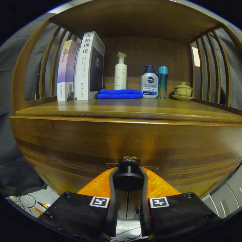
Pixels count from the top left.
[request] When you look at this photo, can you tell me which of the two, the small lidded cup located at column 183, row 91 or the surface at column 219, row 90, is positioned farther away from the camera that took it? Reply in plain English.
[reply] The small lidded cup located at column 183, row 91 is more distant.
[request] When you look at this photo, can you tell me which of the two, the surface at column 119, row 48 or the folded blue cloth located at column 119, row 93, is positioned farther away from the camera that took it? Reply in plain English.
[reply] The surface at column 119, row 48 is more distant.
[request] When you look at this photo, can you tell me which of the two, the surface at column 100, row 147 or the surface at column 128, row 67, is positioned farther away from the camera that took it? Reply in plain English.
[reply] The surface at column 128, row 67 is more distant.
